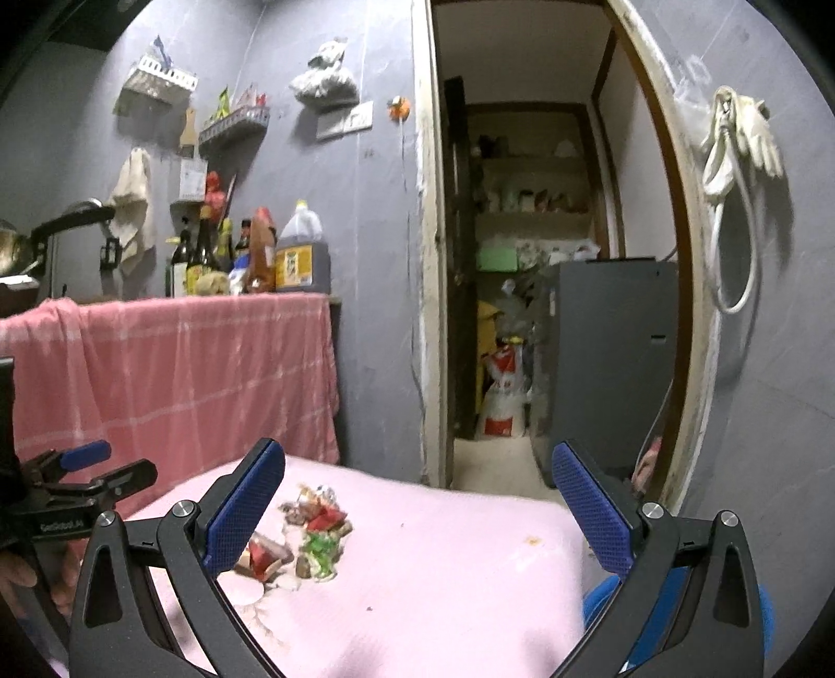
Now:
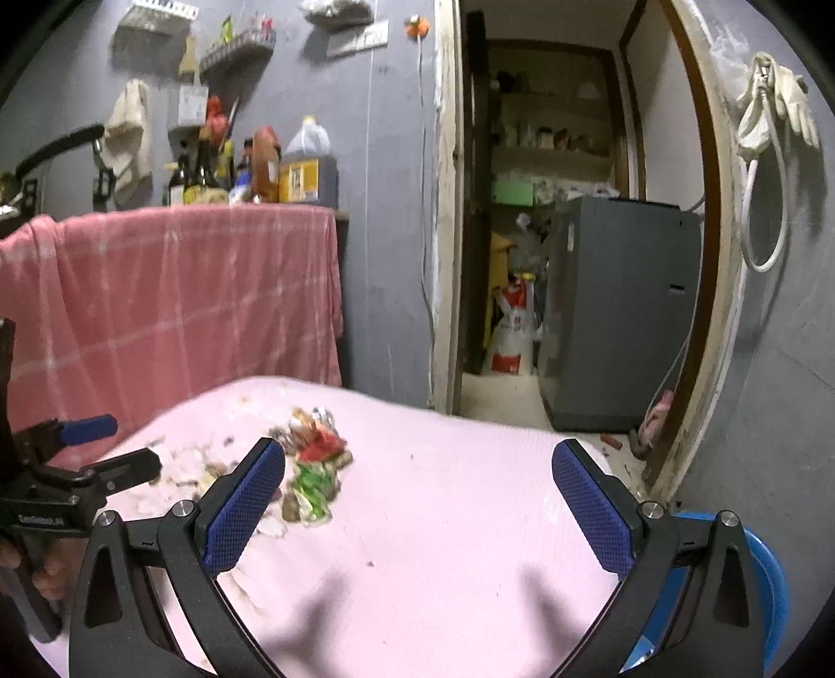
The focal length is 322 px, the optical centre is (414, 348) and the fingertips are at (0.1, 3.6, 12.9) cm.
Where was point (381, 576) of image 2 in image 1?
[380, 618]
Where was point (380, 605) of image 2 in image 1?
[378, 639]
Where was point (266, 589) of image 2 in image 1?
[286, 627]
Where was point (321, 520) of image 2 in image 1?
[328, 577]
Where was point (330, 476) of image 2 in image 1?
[334, 542]
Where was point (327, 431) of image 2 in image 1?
[330, 505]
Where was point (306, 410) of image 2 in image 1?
[311, 487]
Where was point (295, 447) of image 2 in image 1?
[303, 518]
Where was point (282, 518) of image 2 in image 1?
[296, 576]
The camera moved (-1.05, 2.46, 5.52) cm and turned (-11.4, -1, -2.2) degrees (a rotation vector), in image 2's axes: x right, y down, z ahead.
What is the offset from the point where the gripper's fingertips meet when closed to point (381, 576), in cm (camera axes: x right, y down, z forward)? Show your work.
Match in image 1: (380, 618)
Lens distortion: too large to triangulate
Estimated depth: about 15.3 cm
Right of the camera: about -1.9 cm
Down from the camera: about 13.4 cm
From the fingertips = (right, down, depth) - fingertips = (-1.9, 13.4, 15.3) - (0.1, 3.6, 12.9) = (-2.0, 9.8, 2.4) cm
Would closing now pinch that exact spot? no
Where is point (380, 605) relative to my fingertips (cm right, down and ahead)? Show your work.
Match in image 1: (378, 639)
Lens distortion: too large to triangulate
Estimated depth: about 13.3 cm
Right of the camera: about -1.8 cm
Down from the camera: about 14.1 cm
From the fingertips = (right, down, depth) - fingertips = (-1.8, 14.1, 13.3) - (0.1, 3.6, 12.9) = (-1.9, 10.5, 0.4) cm
Would closing now pinch that exact spot? no
